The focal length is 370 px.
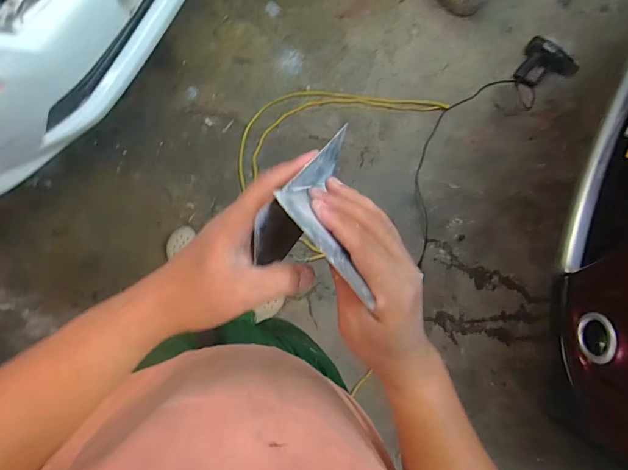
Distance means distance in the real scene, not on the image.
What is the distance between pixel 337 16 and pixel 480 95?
0.680m

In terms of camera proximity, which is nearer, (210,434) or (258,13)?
(210,434)

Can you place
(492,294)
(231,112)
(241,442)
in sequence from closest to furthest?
1. (241,442)
2. (231,112)
3. (492,294)

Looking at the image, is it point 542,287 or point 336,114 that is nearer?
point 336,114

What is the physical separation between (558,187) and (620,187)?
57.6 centimetres

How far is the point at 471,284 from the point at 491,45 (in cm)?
99.1

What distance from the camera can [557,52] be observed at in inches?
57.95

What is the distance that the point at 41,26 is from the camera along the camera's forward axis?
0.709 m

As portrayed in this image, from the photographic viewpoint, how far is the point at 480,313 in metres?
1.542

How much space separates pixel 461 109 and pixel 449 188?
1.090ft

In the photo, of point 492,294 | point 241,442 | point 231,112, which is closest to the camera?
point 241,442

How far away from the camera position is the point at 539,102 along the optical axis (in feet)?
4.966

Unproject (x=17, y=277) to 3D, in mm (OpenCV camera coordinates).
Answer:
(-1053, 153, 1303)

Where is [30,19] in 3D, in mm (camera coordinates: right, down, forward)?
(-539, -409, 697)

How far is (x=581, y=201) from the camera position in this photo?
1015mm

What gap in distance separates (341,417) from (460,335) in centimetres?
132.9

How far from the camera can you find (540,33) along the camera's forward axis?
150.3cm

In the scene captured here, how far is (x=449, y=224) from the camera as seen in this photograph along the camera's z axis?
5.023 feet

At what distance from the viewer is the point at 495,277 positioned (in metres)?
1.566

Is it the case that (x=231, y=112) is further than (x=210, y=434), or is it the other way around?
(x=231, y=112)

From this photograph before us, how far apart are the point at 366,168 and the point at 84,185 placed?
1060 mm

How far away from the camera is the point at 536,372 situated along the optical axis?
144.3 cm

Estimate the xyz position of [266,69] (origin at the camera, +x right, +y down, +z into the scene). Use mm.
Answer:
(-182, -641, 1417)
